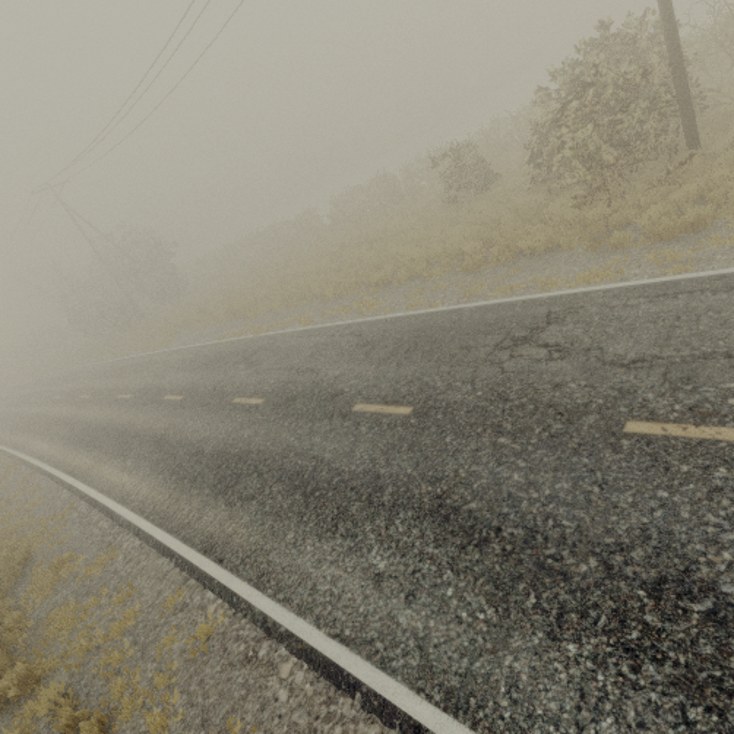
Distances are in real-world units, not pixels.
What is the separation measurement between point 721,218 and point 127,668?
41.2ft

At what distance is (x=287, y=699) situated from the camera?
5.38 m

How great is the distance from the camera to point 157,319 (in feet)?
110

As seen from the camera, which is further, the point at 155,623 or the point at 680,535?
the point at 155,623

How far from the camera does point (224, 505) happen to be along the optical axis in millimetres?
8935

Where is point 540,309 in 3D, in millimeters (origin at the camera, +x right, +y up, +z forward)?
(3350, 1131, 8894)

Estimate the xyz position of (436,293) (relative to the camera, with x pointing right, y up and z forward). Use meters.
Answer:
(1.92, 2.05, 12.69)

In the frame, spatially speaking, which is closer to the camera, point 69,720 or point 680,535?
point 680,535

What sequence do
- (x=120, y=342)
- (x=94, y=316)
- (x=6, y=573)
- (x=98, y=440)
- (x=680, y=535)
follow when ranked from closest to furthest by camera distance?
(x=680, y=535), (x=6, y=573), (x=98, y=440), (x=120, y=342), (x=94, y=316)

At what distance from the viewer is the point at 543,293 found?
945 centimetres

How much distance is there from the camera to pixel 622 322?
286 inches

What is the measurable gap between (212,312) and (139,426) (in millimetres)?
12281

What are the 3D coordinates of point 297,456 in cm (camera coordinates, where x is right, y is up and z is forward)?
(-129, -166, 889)

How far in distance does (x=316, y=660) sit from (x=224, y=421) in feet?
24.6

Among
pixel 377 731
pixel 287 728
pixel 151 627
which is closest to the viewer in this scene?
pixel 377 731

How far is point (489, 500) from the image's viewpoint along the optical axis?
5.78 meters

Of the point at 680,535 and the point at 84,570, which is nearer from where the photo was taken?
the point at 680,535

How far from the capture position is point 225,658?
6288 mm

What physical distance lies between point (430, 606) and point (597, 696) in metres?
1.77

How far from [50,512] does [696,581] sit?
15.6 meters

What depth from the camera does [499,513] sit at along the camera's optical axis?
219 inches
